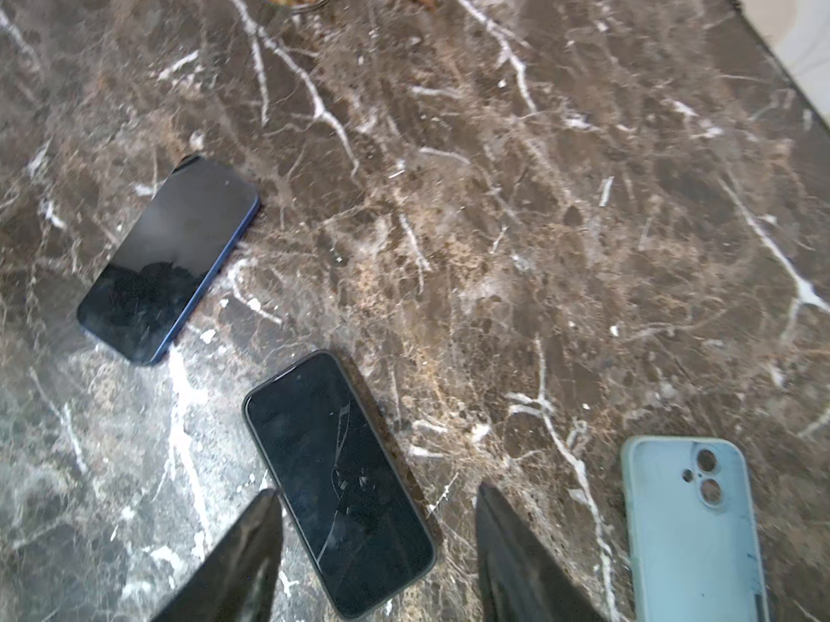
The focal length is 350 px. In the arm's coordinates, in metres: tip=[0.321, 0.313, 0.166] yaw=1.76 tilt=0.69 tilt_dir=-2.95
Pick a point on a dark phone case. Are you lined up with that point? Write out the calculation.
Dark phone case: pixel (319, 352)
Where the gripper would land if lowered straight down: (373, 435)
Error right in the image ≈ -0.037 m
Error up in the image ≈ 0.052 m
Image right, in the arm's axes = (cos(yaw), sin(yaw)) = (cos(1.76), sin(1.76)) = (-0.188, 0.982)
Image up, in the arm's axes = (-sin(yaw), cos(yaw)) = (-0.982, -0.188)
Move = error right × image right + error up × image up = -0.037 × (-0.188, 0.982) + 0.052 × (-0.982, -0.188) = (-0.044, -0.046) m
Goal = tip + move = (0.321, 0.313) + (-0.044, -0.046) = (0.277, 0.267) m
Length of the move = √((-0.044)² + (-0.046)²) = 0.064 m
Lined up (within 0.02 m)? 0.064 ≥ 0.02, so no
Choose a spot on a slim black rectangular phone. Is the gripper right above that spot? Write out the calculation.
Slim black rectangular phone: pixel (358, 522)
Where the gripper would land if lowered straight down: (373, 435)
Error right in the image ≈ -0.010 m
Error up in the image ≈ -0.051 m
Image right, in the arm's axes = (cos(yaw), sin(yaw)) = (cos(1.76), sin(1.76)) = (-0.188, 0.982)
Image up, in the arm's axes = (-sin(yaw), cos(yaw)) = (-0.982, -0.188)
Move = error right × image right + error up × image up = -0.010 × (-0.188, 0.982) + (-0.051) × (-0.982, -0.188) = (0.052, 0.000) m
Goal = tip + move = (0.321, 0.313) + (0.052, 0.000) = (0.373, 0.313) m
Length of the move = √(0.052² + 0.000²) = 0.052 m
Lined up (within 0.02 m)? 0.052 ≥ 0.02, so no
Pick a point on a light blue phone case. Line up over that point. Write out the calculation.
Light blue phone case: pixel (694, 542)
Where the gripper would land if lowered straight down: (373, 435)
Error right in the image ≈ 0.209 m
Error up in the image ≈ -0.063 m
Image right, in the arm's axes = (cos(yaw), sin(yaw)) = (cos(1.76), sin(1.76)) = (-0.188, 0.982)
Image up, in the arm's axes = (-sin(yaw), cos(yaw)) = (-0.982, -0.188)
Move = error right × image right + error up × image up = 0.209 × (-0.188, 0.982) + (-0.063) × (-0.982, -0.188) = (0.023, 0.217) m
Goal = tip + move = (0.321, 0.313) + (0.023, 0.217) = (0.344, 0.530) m
Length of the move = √(0.023² + 0.217²) = 0.218 m
Lined up to begin with (within 0.02 m)? 0.218 ≥ 0.02, so no
